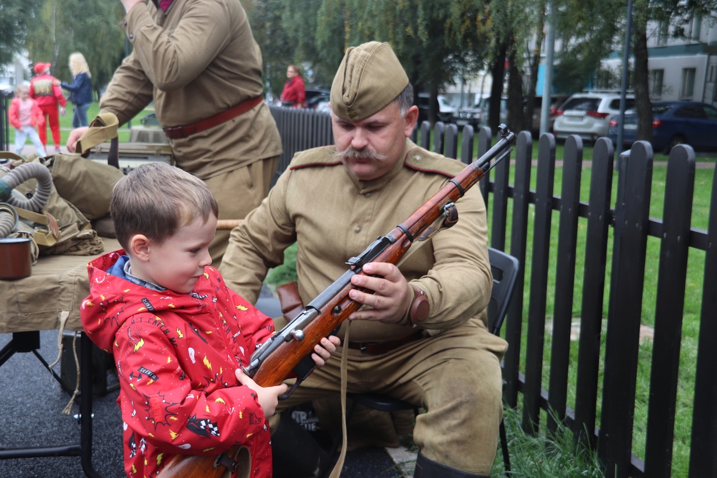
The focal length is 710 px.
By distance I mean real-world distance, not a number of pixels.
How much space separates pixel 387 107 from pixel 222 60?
65.1 inches

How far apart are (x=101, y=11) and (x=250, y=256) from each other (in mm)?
46116

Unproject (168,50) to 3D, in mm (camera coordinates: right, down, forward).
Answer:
(-940, -936, 3494)

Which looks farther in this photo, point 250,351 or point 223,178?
point 223,178

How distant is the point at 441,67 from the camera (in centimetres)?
2091

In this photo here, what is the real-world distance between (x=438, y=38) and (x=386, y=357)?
17420 mm

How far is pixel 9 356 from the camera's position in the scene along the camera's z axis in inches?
114

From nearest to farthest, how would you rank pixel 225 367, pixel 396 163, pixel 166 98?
pixel 225 367, pixel 396 163, pixel 166 98

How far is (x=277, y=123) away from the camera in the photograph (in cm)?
957

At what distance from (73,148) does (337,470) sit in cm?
231

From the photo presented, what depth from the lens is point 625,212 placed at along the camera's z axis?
9.14 ft

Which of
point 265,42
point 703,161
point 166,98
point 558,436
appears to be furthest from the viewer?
point 265,42

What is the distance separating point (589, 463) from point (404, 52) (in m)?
15.6

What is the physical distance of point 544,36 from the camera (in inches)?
558

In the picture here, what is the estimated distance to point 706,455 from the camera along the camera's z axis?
2469 millimetres

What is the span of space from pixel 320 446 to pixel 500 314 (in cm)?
97

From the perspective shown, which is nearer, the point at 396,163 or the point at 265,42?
the point at 396,163

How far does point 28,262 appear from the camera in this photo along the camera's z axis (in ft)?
7.73

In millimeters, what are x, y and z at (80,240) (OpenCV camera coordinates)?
(-1118, 5, 2840)

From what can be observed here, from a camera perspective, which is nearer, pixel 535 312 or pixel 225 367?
pixel 225 367

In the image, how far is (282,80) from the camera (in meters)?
32.6

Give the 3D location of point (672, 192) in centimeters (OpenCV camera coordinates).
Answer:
(113, -17, 253)

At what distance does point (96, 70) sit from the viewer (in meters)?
44.2
